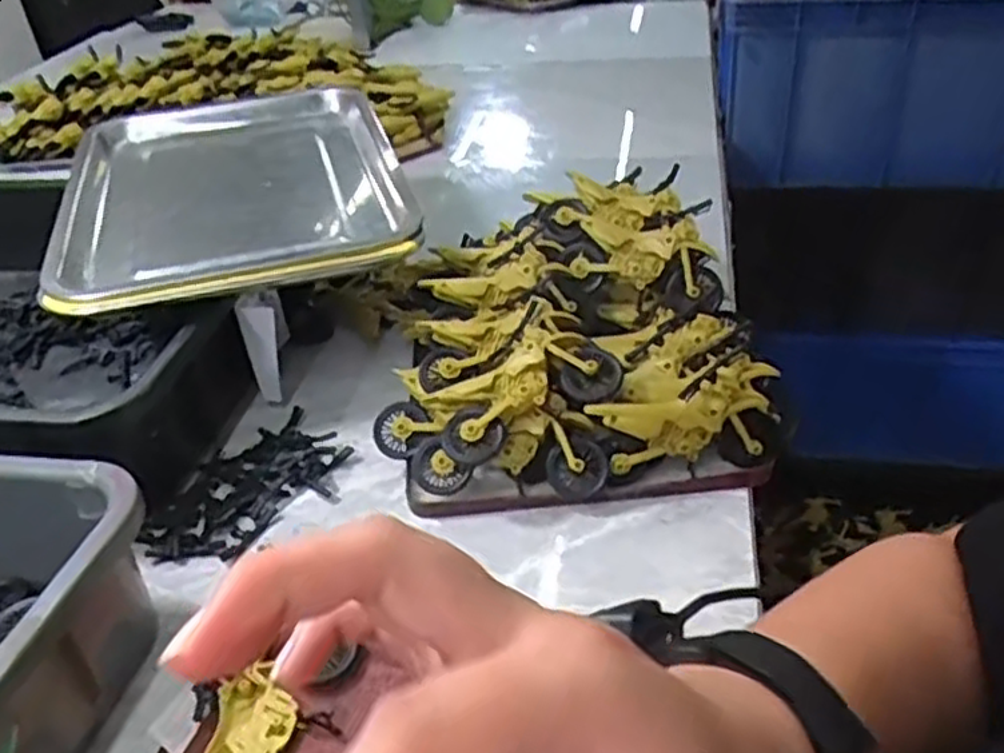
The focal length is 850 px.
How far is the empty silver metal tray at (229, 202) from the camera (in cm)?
71.3
